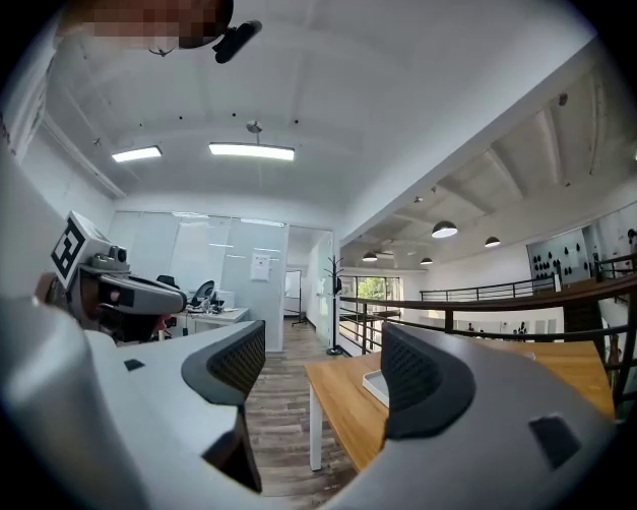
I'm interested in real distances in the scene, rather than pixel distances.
What's the as-the-crow-flies distance from the point at <259, 226> to the point at <248, 251>? A rough figure will do.
Answer: 0.5 meters
With the point at <269, 312> as zero, what's the depth of the point at <321, 208>? A rough figure will do.
Answer: 0.6 meters
So how far away from us is the point at <191, 236> in this picture? A rough figure will do.
Answer: 2.4 meters
How far does the camera sit from the point at <263, 240>? A rough figure will do.
Answer: 2.7 meters
Distance, the point at <263, 240> to the point at <269, 312>? A rough figure will do.
Answer: 1.3 meters
Work out how far the point at <236, 246> is from the point at <191, 236>. A rough figure will do.
Answer: 0.9 meters
